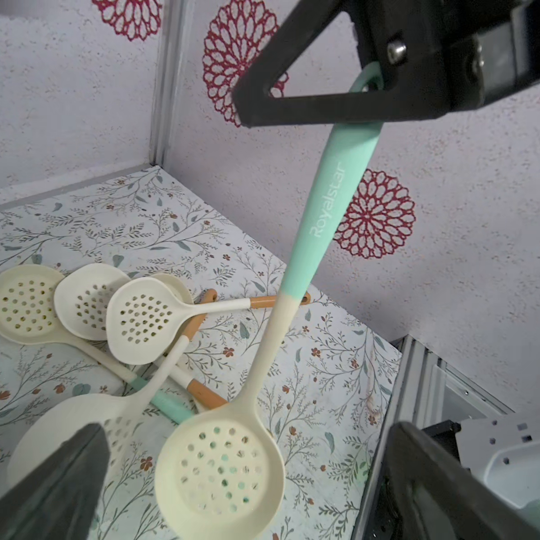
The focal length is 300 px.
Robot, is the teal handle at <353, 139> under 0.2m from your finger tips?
yep

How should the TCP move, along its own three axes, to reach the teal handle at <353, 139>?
0.039m to the right / 0.076m up / 0.067m forward

